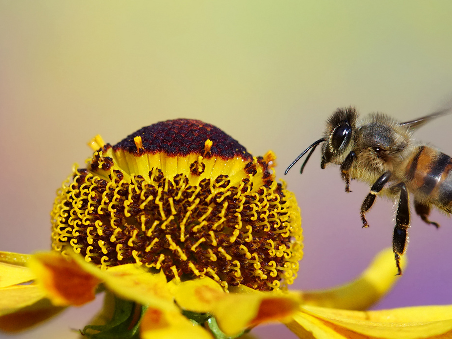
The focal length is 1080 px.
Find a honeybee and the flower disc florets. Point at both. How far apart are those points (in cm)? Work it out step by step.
Honeybee: at (403, 171), depth ≈ 7.7 cm
Flower disc florets: at (182, 207), depth ≈ 6.3 cm
Difference in the image plane ≈ 1.6 cm
Depth difference = 7.7 - 6.3 = 1.4 cm
Total distance = sqrt(difference in the image plane^2 + depth difference^2) = sqrt(1.6^2 + 1.4^2) = 2.1 cm
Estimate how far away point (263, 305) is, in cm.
5.3
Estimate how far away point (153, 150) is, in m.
0.06
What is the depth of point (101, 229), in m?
0.06
